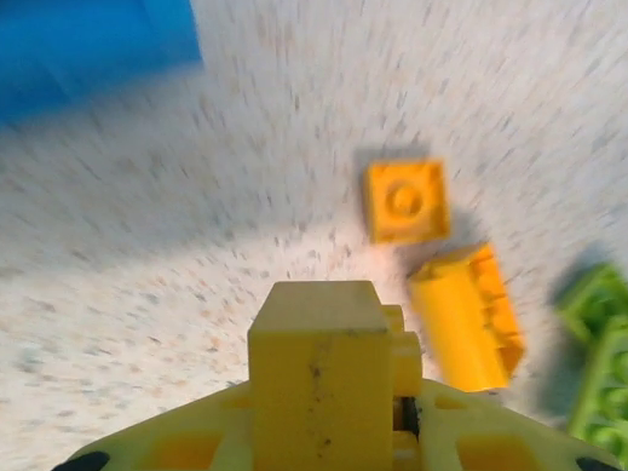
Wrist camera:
measured depth of point x=494, y=228 (millimeters) = 203
measured depth of point x=84, y=197 (millimeters) = 177
measured depth of point x=432, y=327 (millimeters) = 176
measured depth of point x=191, y=161 (millimeters) = 184
measured depth of point x=126, y=102 (millimeters) = 181
